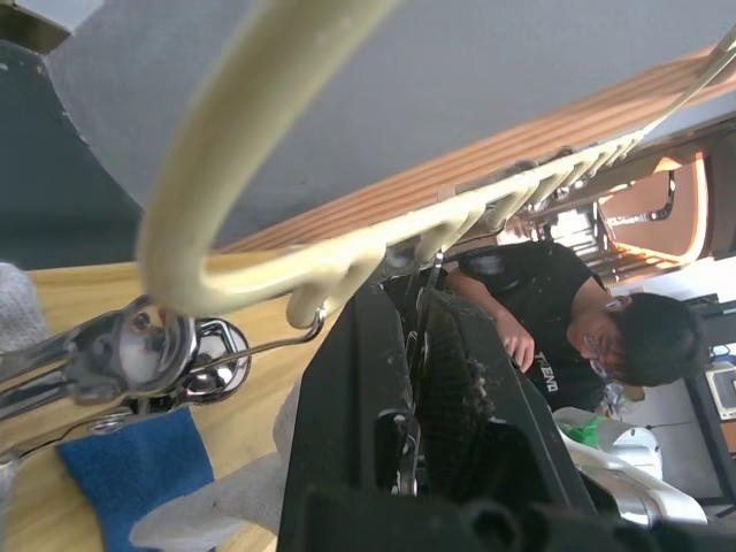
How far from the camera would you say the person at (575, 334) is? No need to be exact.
96cm
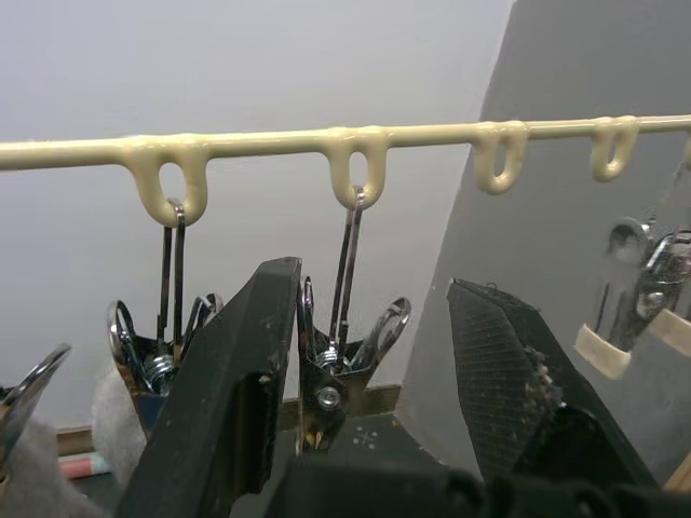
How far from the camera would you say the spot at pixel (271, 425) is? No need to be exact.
7cm
